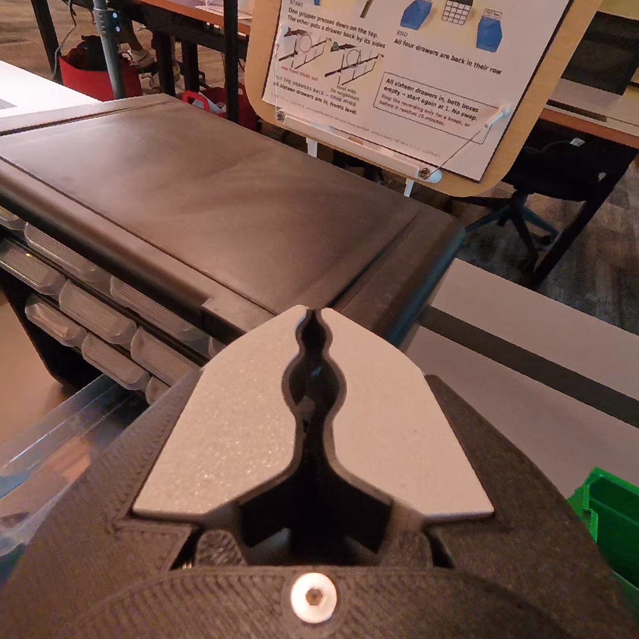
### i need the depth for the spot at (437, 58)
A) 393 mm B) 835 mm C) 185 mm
A)

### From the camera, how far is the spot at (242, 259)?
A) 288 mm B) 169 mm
B)

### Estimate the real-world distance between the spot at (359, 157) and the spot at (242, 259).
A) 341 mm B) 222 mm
A)

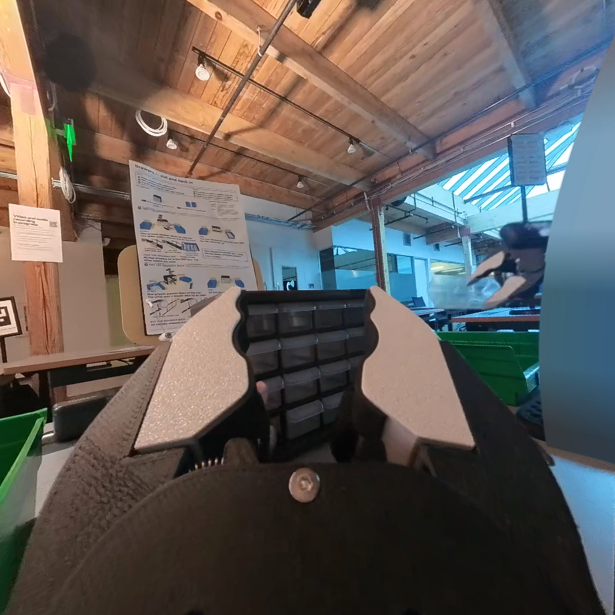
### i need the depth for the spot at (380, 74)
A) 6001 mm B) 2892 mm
B)

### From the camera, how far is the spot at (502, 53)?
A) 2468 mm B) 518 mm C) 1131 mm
A)

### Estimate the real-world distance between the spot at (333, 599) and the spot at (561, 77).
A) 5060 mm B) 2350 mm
A)

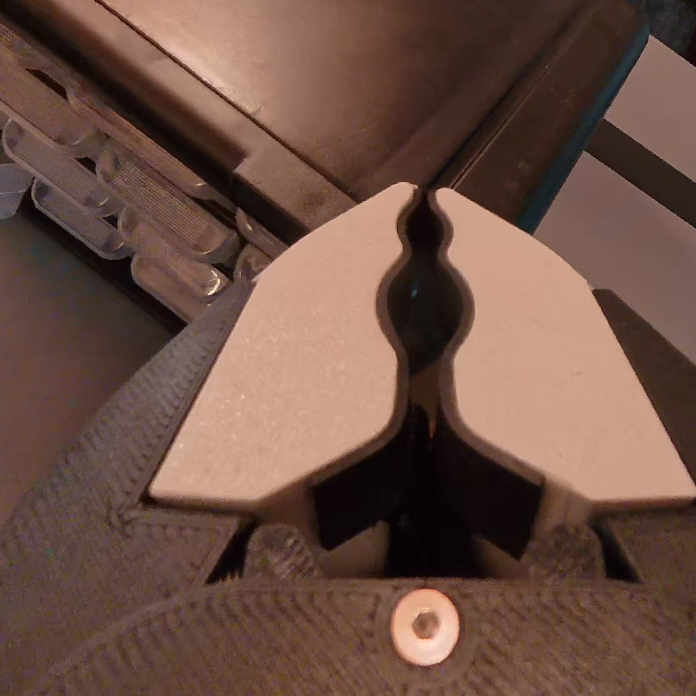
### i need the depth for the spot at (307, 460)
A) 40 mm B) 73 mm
B)

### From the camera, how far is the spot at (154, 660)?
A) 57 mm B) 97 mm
A)

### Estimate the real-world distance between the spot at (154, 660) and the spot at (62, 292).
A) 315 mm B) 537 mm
A)

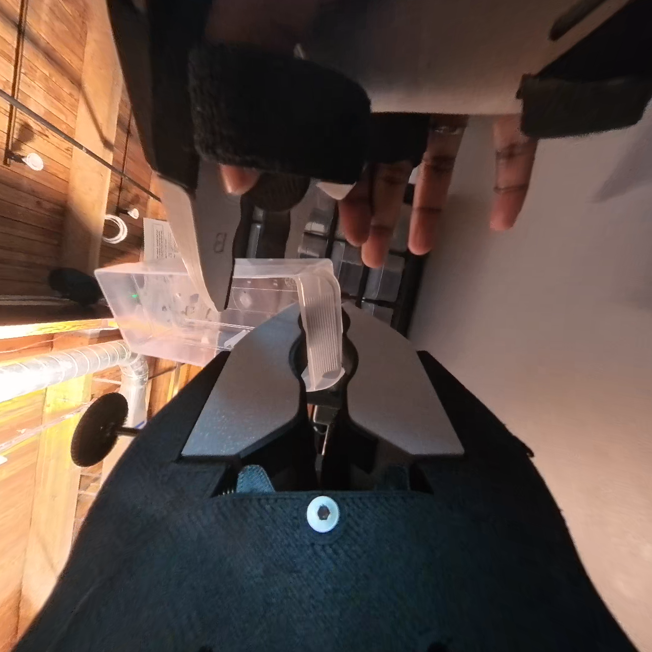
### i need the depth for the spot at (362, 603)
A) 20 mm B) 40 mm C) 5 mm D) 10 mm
B)

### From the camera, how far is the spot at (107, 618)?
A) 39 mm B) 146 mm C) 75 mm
A)

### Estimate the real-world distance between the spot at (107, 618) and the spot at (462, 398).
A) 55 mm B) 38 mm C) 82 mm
C)

